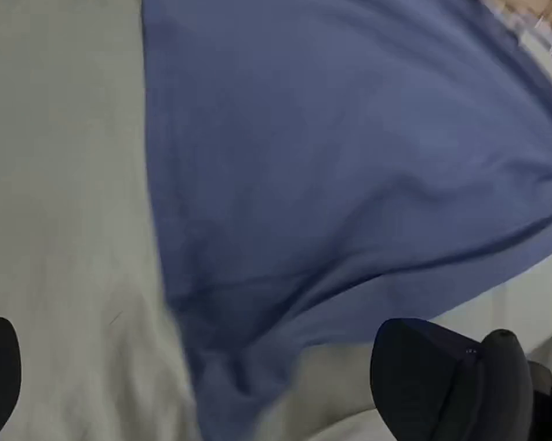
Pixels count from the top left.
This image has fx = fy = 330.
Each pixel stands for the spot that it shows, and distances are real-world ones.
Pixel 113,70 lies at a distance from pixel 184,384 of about 9.1 inches.
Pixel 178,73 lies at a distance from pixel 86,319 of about 7.5 inches.
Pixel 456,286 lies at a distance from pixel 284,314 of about 4.6 inches.
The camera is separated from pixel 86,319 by 5.8 inches.
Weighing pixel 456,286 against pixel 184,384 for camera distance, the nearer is pixel 184,384.
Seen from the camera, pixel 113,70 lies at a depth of 8.7 inches.
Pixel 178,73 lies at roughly 9.1 inches from the camera.
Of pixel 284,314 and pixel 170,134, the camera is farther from pixel 170,134.
